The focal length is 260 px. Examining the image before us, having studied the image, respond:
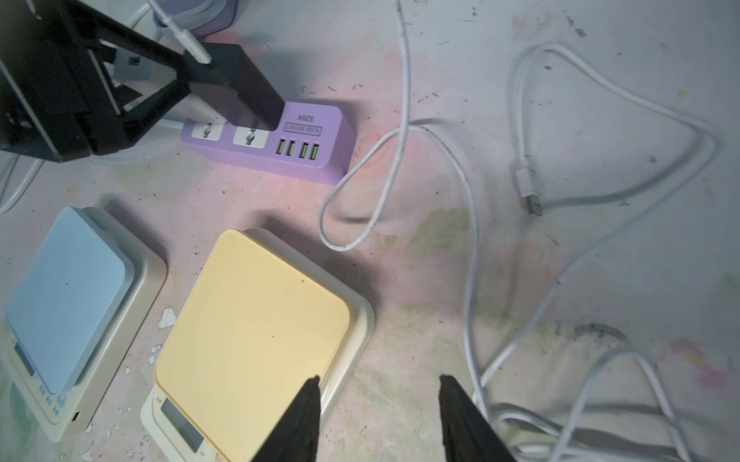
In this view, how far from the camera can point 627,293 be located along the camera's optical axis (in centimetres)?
15.7

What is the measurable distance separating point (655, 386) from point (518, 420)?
7.6cm

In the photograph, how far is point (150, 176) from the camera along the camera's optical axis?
28.9cm

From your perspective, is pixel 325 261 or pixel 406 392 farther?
pixel 325 261

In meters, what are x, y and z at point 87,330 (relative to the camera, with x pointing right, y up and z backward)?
(-0.251, -0.074, -0.227)

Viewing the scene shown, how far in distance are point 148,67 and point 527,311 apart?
285mm

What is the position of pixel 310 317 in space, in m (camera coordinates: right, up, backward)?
(-0.042, -0.048, -0.172)

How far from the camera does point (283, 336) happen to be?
0.175 meters

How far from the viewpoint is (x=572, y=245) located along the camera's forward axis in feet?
0.555

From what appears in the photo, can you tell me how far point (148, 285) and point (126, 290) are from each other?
16mm

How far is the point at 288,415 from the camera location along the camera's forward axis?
0.245 ft

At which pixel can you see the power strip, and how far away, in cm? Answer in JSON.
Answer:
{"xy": [280, 164], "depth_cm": 21.2}

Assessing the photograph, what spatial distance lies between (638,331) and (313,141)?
0.791ft

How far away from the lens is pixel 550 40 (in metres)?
0.197

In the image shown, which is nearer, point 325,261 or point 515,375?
point 515,375

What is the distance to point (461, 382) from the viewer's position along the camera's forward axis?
173mm

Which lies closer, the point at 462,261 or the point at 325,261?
the point at 462,261

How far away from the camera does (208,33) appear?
0.297 metres
